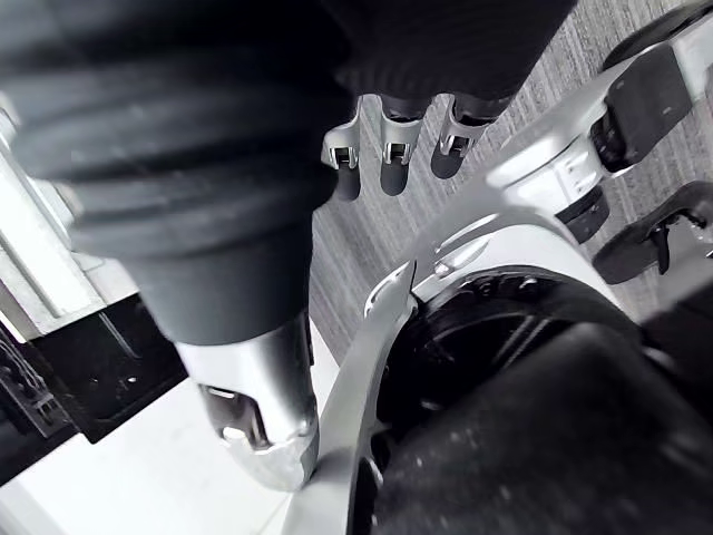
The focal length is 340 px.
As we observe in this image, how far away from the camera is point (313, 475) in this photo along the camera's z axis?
0.10 meters

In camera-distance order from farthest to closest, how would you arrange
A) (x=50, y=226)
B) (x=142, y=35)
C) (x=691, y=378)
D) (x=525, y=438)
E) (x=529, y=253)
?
(x=50, y=226) > (x=529, y=253) > (x=691, y=378) > (x=525, y=438) > (x=142, y=35)

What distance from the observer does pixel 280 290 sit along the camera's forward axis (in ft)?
0.20

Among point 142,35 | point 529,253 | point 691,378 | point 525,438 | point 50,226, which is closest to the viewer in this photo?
point 142,35

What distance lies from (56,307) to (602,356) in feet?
1.43

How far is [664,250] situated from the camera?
47.1cm

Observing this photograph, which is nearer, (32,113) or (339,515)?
(32,113)

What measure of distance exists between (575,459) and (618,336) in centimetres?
3.6

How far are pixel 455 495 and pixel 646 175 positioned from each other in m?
0.62

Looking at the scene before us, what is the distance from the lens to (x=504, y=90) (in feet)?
0.30

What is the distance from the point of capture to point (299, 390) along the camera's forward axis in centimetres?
7.5

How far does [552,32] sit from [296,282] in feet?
0.25

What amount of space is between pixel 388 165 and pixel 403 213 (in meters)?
0.53

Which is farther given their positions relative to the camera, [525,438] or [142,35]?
[525,438]

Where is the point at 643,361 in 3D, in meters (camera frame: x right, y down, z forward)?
(0.062, 0.017, 0.069)

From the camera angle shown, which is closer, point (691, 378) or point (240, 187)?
point (240, 187)

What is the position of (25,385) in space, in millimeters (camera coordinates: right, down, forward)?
(-512, 166, 525)

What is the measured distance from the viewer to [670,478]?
50mm

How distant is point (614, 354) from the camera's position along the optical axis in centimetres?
6.9

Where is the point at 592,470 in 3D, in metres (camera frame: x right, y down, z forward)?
(0.041, 0.032, 0.055)

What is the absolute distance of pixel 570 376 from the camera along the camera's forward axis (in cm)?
7.0

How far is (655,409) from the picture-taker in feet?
0.19
